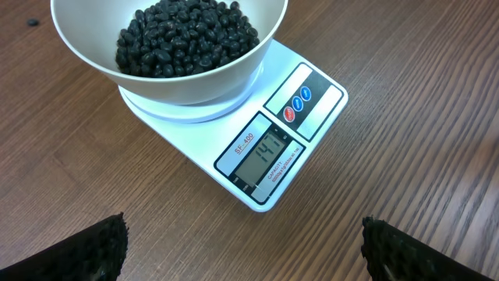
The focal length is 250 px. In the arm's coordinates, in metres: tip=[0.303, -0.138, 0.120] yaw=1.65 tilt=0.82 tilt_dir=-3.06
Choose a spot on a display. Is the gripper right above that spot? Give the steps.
Display: pixel (262, 156)
Spot straight below the gripper: (249, 235)
Offset right in the picture ≈ 0.010 m
Offset up in the picture ≈ 0.065 m
Picture right, in the arm's axes = (cos(yaw), sin(yaw)) = (cos(1.65), sin(1.65)) = (-0.079, 0.997)
Picture up, in the arm's axes = (-sin(yaw), cos(yaw)) = (-0.997, -0.079)
Move = offset right · picture right + offset up · picture up = 0.010 · (-0.079, 0.997) + 0.065 · (-0.997, -0.079) = (-0.066, 0.005) m
Goal = tip + move = (0.303, -0.138) + (-0.066, 0.005) = (0.237, -0.133) m
Length of the move = √((-0.066)² + 0.005²) = 0.066 m
Lined up (within 0.02 m)? 0.066 ≥ 0.02, so no
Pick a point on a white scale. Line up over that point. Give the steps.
White scale: pixel (248, 135)
Spot straight below the gripper: (249, 235)
Offset right in the picture ≈ -0.002 m
Offset up in the picture ≈ 0.084 m
Picture right, in the arm's axes = (cos(yaw), sin(yaw)) = (cos(1.65), sin(1.65)) = (-0.079, 0.997)
Picture up, in the arm's axes = (-sin(yaw), cos(yaw)) = (-0.997, -0.079)
Move = offset right · picture right + offset up · picture up = -0.002 · (-0.079, 0.997) + 0.084 · (-0.997, -0.079) = (-0.084, -0.009) m
Goal = tip + move = (0.303, -0.138) + (-0.084, -0.009) = (0.219, -0.147) m
Length of the move = √((-0.084)² + (-0.009)²) = 0.084 m
Lined up before moving (within 0.02 m)? 0.084 ≥ 0.02, so no
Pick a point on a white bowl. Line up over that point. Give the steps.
White bowl: pixel (90, 20)
Spot straight below the gripper: (249, 235)
Offset right in the picture ≈ -0.133 m
Offset up in the picture ≈ 0.162 m
Picture right, in the arm's axes = (cos(yaw), sin(yaw)) = (cos(1.65), sin(1.65)) = (-0.079, 0.997)
Picture up, in the arm's axes = (-sin(yaw), cos(yaw)) = (-0.997, -0.079)
Move = offset right · picture right + offset up · picture up = -0.133 · (-0.079, 0.997) + 0.162 · (-0.997, -0.079) = (-0.151, -0.145) m
Goal = tip + move = (0.303, -0.138) + (-0.151, -0.145) = (0.152, -0.283) m
Length of the move = √((-0.151)² + (-0.145)²) = 0.209 m
Lined up before moving (within 0.02 m)? 0.209 ≥ 0.02, so no
